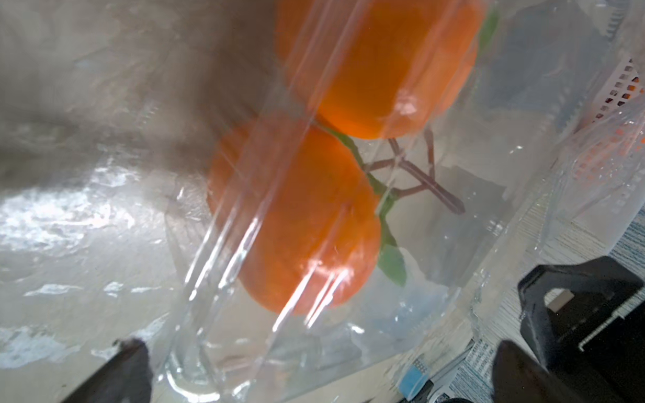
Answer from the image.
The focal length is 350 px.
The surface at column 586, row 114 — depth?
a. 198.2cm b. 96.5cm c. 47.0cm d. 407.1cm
c
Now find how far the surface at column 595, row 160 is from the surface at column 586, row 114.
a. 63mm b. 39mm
a
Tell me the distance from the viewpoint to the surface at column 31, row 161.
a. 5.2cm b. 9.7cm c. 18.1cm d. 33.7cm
b
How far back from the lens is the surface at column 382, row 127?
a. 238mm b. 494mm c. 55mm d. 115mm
d
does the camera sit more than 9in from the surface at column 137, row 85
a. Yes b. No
b
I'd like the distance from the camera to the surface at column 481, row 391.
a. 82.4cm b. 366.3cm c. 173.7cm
a
